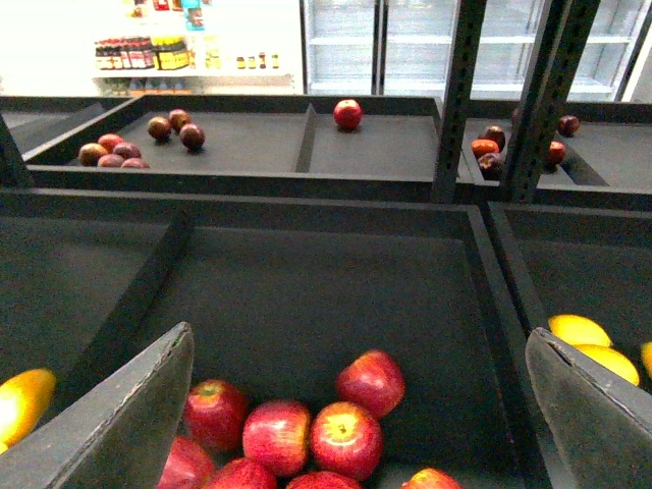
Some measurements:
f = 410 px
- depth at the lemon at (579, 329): 57 centimeters
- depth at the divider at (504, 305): 61 centimeters
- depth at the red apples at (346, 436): 43 centimeters
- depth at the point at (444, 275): 75 centimeters
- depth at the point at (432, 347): 61 centimeters
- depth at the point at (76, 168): 101 centimeters
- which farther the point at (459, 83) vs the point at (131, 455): The point at (459, 83)
